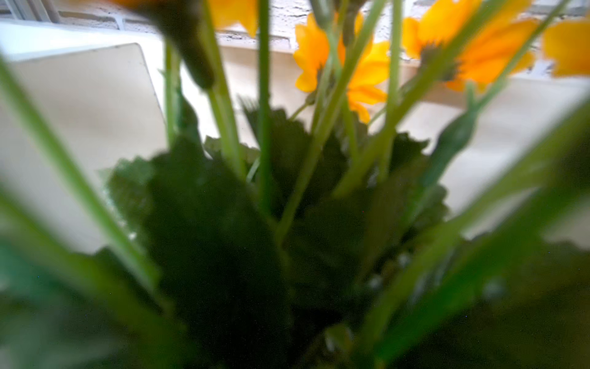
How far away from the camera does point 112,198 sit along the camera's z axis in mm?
69

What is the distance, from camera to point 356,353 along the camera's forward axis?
59 millimetres

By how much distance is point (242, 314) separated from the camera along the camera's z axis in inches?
2.52

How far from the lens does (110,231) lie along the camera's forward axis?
0.224 feet

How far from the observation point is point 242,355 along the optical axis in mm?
63

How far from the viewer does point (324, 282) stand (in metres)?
0.076
